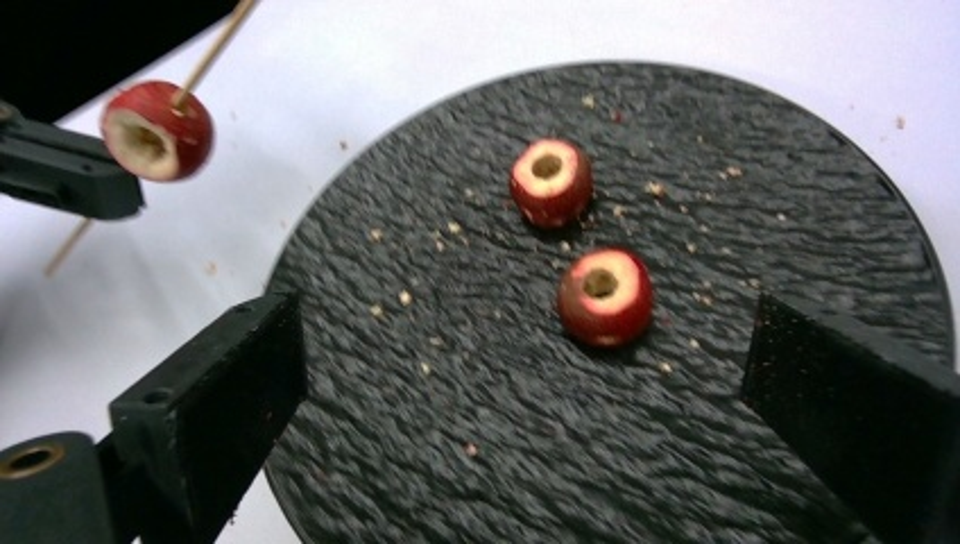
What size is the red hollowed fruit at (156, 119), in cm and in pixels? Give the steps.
True size ~ 3.1 cm
Endpoints: (156, 82), (156, 180)
Size in the image = 180 - 82 = 98 px
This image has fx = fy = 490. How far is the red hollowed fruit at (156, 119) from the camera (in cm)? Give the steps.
Depth = focal length * true size / size in the image = 490 * 3.1 / 98 = 15.5 cm
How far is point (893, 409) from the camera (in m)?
0.063
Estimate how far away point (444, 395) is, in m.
0.156
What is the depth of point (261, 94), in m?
0.331
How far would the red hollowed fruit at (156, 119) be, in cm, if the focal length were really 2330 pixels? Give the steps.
Depth = focal length * true size / size in the image = 2330 * 3.1 / 98 = 73.7 cm
